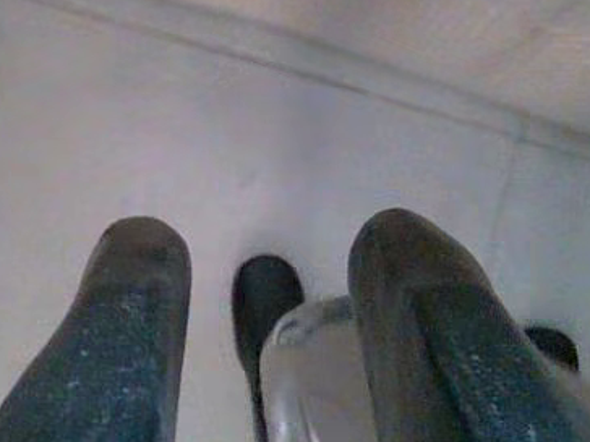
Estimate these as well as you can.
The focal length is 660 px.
Query: Say the depth of the spot at (266, 162). (Unit: mm) Digits only.
Result: 640
Query: How far off is the pale floor at (104, 135) from the spot at (112, 376) in mm? Digits only.
Result: 602
Query: Find the difference in distance from the camera, the spot at (359, 191) versus the spot at (120, 352). (Unit: mm) Digits only.
Result: 580
Query: At what distance from the camera does the pale floor at (104, 135) appear in mm? Digits only.
Result: 629
Query: How far away from the viewer does the spot at (561, 251) sit in mm? Digits only.
Result: 662
